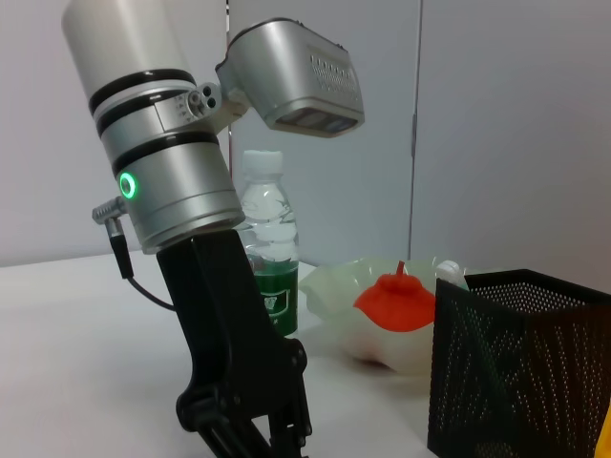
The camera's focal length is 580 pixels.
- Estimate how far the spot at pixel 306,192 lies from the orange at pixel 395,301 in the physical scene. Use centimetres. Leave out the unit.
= 37
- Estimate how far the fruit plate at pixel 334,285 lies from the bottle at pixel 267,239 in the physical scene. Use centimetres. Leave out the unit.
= 14
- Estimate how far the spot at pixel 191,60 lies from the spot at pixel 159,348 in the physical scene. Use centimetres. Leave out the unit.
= 55
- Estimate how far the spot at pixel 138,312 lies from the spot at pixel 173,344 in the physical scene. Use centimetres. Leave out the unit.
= 10
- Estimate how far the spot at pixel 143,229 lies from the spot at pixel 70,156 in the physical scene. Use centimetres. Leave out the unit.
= 64
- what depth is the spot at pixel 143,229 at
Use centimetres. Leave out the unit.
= 27
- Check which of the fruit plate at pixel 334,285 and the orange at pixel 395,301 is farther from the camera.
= fruit plate
